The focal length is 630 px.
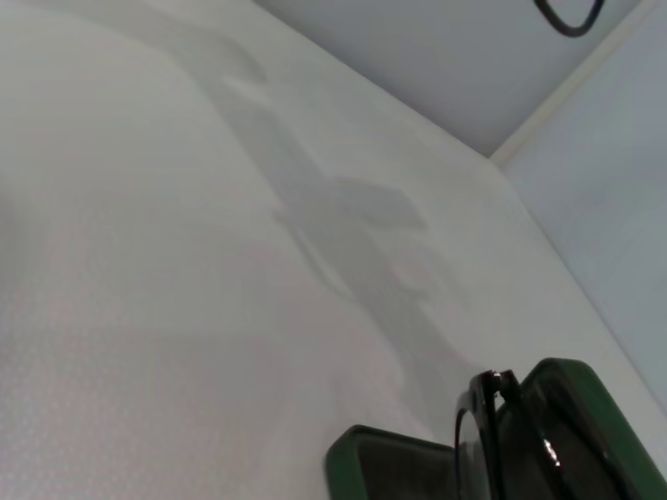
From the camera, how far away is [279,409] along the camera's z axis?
0.211 metres

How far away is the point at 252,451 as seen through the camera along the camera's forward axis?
0.192m

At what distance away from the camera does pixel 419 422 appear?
25.3 cm

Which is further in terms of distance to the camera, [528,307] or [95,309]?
[528,307]

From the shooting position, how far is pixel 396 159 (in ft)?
1.511

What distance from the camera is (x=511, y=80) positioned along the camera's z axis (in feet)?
1.992

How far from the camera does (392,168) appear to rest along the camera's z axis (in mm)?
442

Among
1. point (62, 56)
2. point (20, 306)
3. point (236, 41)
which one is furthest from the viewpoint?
point (236, 41)

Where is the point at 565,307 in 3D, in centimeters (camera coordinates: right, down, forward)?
(16.5, 4.1, 46.5)

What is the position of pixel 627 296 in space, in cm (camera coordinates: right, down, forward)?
(22.0, 3.4, 48.8)

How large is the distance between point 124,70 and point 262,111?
0.285ft

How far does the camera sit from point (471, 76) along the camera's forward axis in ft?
1.913

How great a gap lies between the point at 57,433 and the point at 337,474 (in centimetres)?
8.5

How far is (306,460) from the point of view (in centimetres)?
20.3

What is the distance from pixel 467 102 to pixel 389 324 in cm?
37.7

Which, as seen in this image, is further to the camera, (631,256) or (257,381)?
(631,256)

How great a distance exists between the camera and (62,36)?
285 millimetres

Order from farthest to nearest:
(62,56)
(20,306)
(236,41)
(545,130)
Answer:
(545,130) → (236,41) → (62,56) → (20,306)

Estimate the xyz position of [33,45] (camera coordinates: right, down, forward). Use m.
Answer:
(-0.127, -0.086, 0.264)

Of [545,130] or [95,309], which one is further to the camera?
[545,130]

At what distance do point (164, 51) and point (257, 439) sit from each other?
9.10 inches

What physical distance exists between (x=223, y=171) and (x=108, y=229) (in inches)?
3.20

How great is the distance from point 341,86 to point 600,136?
9.43 inches
